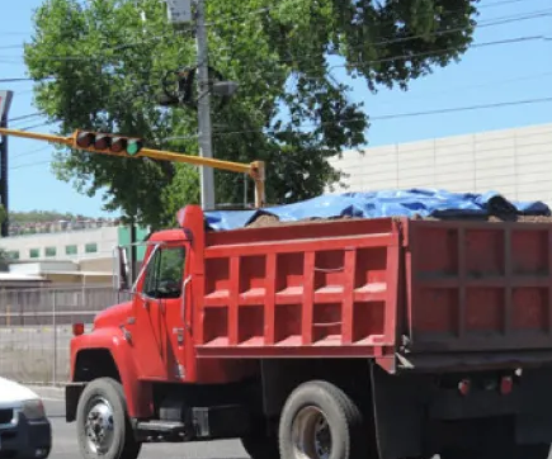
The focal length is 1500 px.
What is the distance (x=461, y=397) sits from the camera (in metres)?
14.0

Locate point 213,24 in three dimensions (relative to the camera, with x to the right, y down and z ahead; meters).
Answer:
(-1.95, -6.40, 47.23)

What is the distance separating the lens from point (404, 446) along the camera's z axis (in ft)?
44.7

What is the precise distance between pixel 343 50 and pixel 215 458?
31.8 m

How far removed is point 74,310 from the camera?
124 feet

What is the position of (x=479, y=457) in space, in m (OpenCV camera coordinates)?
(2.02, 2.27, 15.05)

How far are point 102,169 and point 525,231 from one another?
40173 mm

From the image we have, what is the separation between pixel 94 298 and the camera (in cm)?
3743

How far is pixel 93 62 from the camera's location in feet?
168

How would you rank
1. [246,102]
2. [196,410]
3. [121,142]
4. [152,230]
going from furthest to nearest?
[152,230], [246,102], [121,142], [196,410]

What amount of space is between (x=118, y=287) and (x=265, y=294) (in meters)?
2.67

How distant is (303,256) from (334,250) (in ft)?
1.42

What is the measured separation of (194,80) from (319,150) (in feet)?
41.3

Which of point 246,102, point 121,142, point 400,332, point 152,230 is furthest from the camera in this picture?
point 152,230

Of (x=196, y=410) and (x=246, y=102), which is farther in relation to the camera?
(x=246, y=102)

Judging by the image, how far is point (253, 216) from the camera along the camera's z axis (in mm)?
15438

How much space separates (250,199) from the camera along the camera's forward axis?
52.4 m

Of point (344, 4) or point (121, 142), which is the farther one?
point (344, 4)

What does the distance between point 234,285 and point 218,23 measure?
32705mm

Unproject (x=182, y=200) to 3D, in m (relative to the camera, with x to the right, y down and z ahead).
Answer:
(-3.15, -0.96, 50.50)

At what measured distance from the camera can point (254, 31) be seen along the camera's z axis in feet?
154

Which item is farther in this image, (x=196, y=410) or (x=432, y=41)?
(x=432, y=41)

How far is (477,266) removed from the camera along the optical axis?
13.9m
